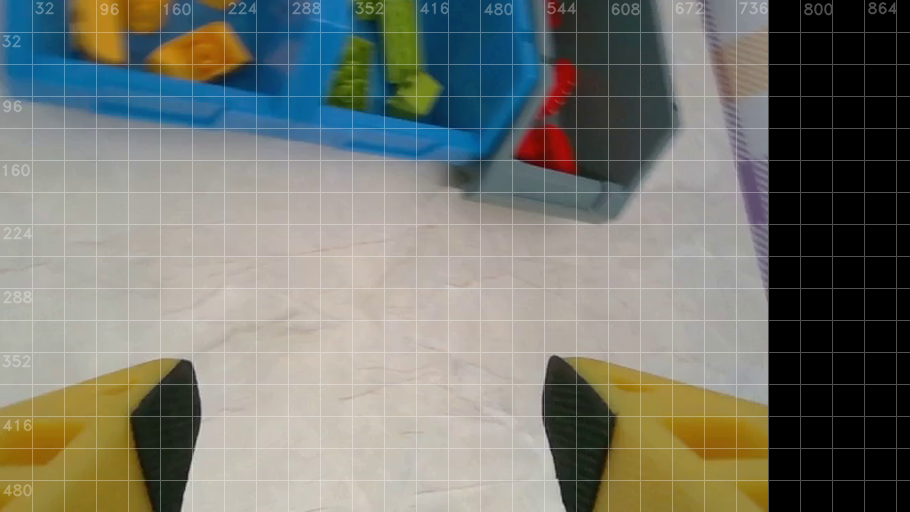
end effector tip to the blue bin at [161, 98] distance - 24.7 centimeters
